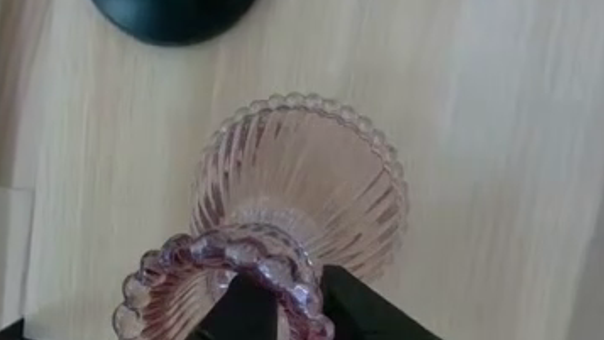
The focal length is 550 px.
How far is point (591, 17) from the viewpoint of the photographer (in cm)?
19.8

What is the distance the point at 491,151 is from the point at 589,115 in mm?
34

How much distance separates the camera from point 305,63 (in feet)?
0.673

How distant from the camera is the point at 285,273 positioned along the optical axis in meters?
0.094

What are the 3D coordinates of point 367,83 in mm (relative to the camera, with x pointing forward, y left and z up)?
(204, -23, 31)

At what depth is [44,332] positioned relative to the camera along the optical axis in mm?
220

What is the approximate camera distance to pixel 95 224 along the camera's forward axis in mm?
217

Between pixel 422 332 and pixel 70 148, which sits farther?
pixel 70 148

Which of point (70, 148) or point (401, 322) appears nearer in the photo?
point (401, 322)

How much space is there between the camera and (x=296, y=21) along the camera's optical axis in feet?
0.671

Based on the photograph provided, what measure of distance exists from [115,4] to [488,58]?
0.135 meters

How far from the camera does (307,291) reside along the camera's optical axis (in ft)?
0.298

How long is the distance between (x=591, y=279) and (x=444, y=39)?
0.127 meters

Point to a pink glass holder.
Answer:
(296, 186)

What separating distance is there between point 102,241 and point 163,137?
5.0cm

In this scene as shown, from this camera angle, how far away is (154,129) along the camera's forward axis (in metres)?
0.212

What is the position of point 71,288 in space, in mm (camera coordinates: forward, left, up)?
(218, 96, -50)
